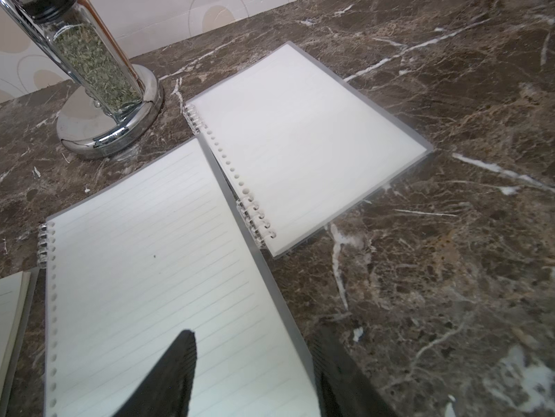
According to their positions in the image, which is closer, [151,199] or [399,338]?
[399,338]

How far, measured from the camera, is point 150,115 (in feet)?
0.891

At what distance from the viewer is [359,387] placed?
6.7 cm

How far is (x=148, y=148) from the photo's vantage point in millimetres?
260

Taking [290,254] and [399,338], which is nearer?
[399,338]

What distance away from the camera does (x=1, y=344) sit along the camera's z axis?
0.586 feet

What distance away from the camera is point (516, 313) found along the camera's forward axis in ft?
0.500

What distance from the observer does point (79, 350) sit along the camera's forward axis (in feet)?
0.543

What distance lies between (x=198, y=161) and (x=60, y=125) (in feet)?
0.684

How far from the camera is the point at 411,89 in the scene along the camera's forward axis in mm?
240

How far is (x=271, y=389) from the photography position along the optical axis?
146mm

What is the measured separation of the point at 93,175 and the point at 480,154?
38.1cm

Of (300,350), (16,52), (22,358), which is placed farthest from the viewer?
(16,52)

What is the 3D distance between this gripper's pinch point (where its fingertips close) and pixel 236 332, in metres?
0.076

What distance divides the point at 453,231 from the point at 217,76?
0.296 m

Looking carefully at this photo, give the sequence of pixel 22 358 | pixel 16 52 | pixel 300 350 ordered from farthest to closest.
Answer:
1. pixel 16 52
2. pixel 22 358
3. pixel 300 350

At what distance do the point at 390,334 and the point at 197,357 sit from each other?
0.128m

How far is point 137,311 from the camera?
174mm

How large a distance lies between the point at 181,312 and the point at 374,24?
1.175 feet

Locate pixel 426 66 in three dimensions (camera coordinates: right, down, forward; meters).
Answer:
(0.147, -0.132, 0.249)

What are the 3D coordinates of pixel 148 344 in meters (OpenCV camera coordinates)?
(-0.096, 0.094, 0.163)

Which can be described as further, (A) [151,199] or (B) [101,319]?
(A) [151,199]

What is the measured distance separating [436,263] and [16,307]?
0.355 m

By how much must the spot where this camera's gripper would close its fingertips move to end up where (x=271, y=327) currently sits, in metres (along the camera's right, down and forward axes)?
(0.005, 0.025, 0.064)

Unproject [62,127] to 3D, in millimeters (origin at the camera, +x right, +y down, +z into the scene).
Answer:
(-274, -96, 266)

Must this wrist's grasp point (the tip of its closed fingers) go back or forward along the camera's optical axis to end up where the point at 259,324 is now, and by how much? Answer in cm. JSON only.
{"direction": "forward", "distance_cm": 6.7}

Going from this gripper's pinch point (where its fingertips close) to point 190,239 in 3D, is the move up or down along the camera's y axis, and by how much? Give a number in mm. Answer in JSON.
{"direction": "up", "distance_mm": 25}
